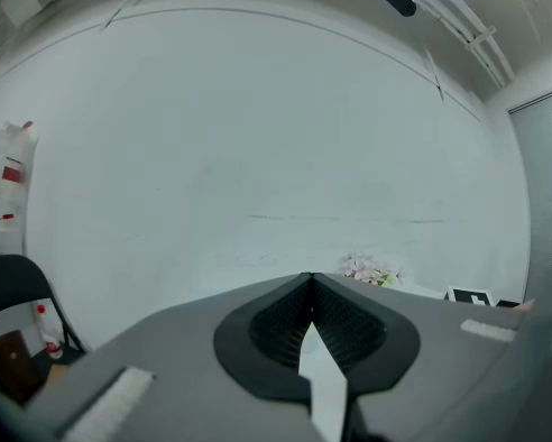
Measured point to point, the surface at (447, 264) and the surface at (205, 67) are 153.6 cm apart.
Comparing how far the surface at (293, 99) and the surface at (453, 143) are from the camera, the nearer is the surface at (293, 99).
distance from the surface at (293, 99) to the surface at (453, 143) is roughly 113.0 cm
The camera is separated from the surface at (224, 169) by 53.7 cm.
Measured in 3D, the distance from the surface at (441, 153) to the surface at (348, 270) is 93.0 cm.
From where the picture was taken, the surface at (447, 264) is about 66.6 cm away.
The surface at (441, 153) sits 65.5 cm from the camera.
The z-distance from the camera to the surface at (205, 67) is 50.2 cm.
